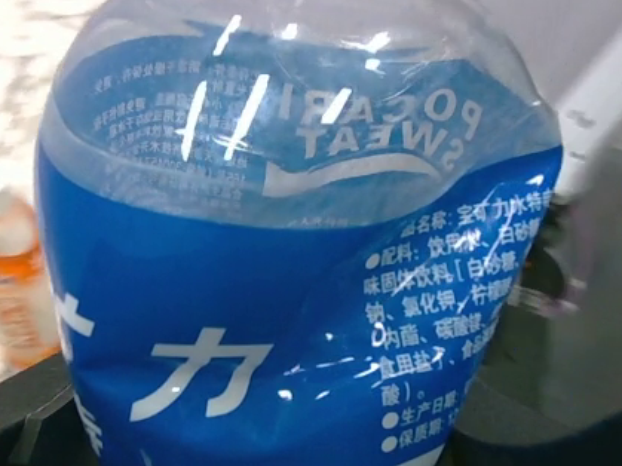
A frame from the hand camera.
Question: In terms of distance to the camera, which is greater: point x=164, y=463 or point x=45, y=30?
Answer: Point x=45, y=30.

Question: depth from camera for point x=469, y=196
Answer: Roughly 0.068m.

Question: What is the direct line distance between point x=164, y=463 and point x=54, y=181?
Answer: Roughly 0.034m.

